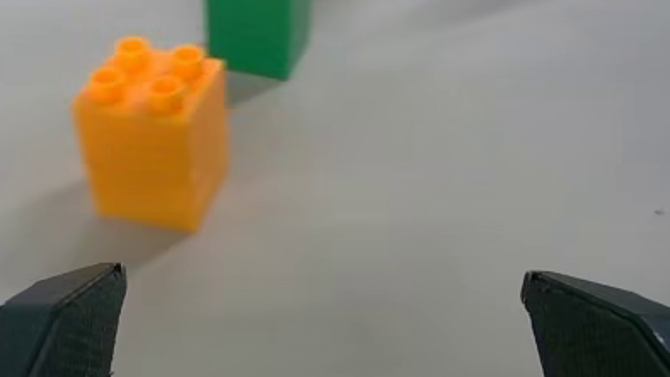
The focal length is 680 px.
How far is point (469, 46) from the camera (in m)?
0.256
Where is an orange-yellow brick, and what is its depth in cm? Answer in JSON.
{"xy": [150, 118], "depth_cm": 16.8}
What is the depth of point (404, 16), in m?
0.273
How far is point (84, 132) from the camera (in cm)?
17.5
